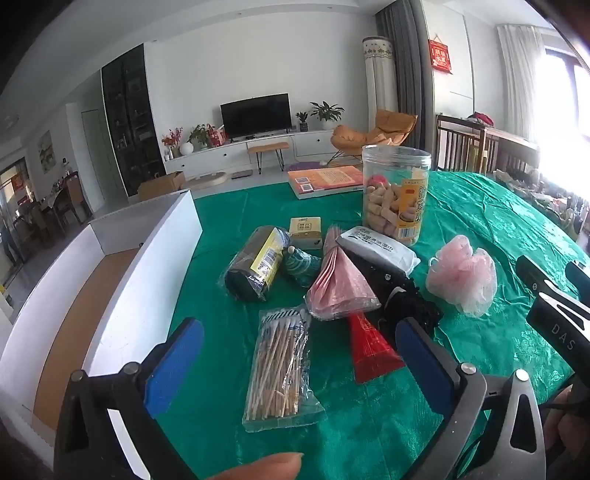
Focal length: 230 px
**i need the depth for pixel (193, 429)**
159 millimetres

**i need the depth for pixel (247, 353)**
238 millimetres

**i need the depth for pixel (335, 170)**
680 millimetres

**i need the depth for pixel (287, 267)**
322 millimetres

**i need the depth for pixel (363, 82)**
2470 millimetres

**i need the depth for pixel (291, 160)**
2932 millimetres

